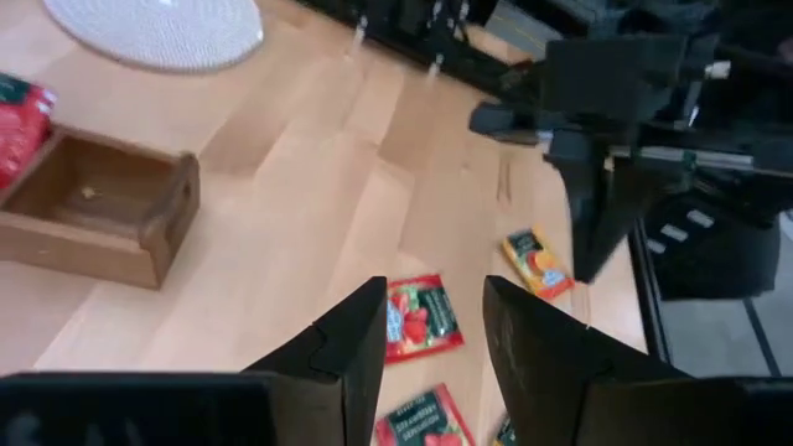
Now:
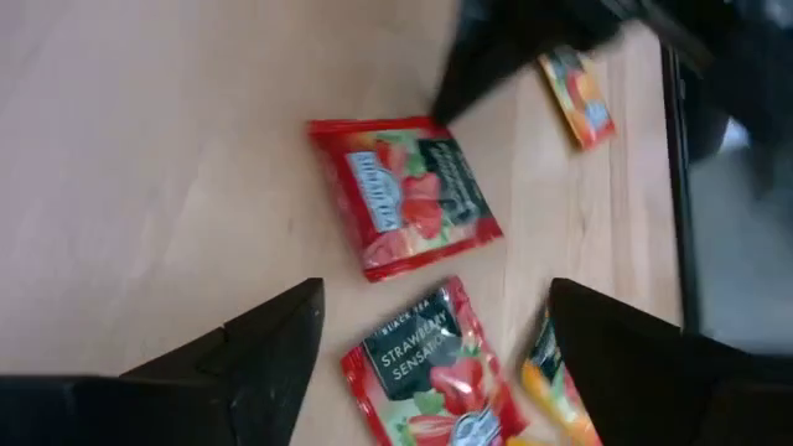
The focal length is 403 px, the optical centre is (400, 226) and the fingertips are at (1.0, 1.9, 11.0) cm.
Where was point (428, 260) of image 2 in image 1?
[415, 357]
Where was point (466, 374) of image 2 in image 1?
[449, 443]
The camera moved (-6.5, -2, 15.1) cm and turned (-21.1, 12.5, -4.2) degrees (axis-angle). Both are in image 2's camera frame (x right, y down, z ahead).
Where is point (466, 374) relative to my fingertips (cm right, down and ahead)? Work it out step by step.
Match in image 1: (449, 443)
Lens distortion: small
With the camera's turn undone = (449, 443) rotated by (21.1, -12.5, 4.2) degrees = (350, 276)
Parallax in x = 350 - 466 = -116 px
Pixels from centre = 350 - 400 = -50 px
Depth = (focal length * move right - pixels from centre * move ahead) / parallax = (403 * (-6.5) - (-50) * 15.1) / (-116) = (-2619.5 - (-755)) / (-116) = -1864.5 / (-116) = 16.1 cm
Right of the camera = (x - centre x) * depth / focal length = (466 - 400) * 16.1 / 403 = 2.6 cm
Down from the camera = (y - centre y) * depth / focal length = (374 - 226) * 16.1 / 403 = 5.9 cm
Offset = (right, down, depth) - fingertips = (2.6, 5.9, 16.1) - (1.0, 1.9, 11.0) = (1.6, 4.0, 5.1) cm
Between the fingers? no
